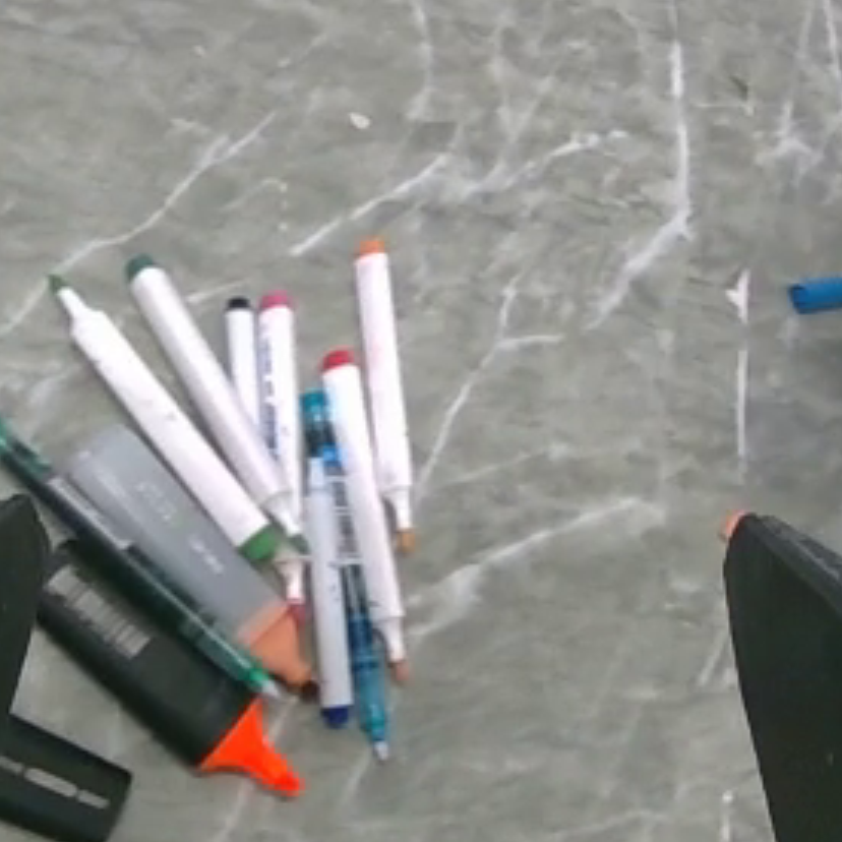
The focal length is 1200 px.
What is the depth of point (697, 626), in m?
0.441
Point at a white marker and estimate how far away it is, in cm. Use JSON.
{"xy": [376, 273], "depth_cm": 42.6}
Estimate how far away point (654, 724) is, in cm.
42.0
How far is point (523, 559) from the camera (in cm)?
42.1
